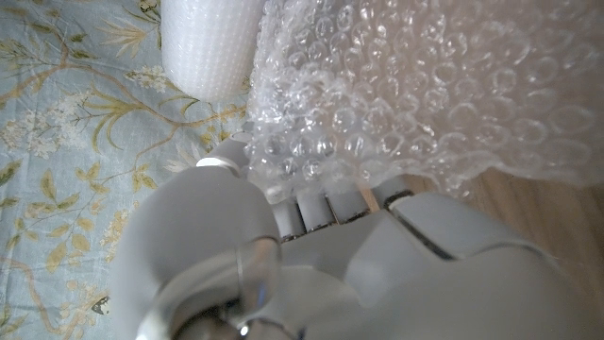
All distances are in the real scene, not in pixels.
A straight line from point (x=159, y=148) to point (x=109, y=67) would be 215 mm long.
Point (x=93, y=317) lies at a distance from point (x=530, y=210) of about 544 mm.
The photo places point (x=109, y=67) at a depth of 468 mm.
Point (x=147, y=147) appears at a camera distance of 431 mm.
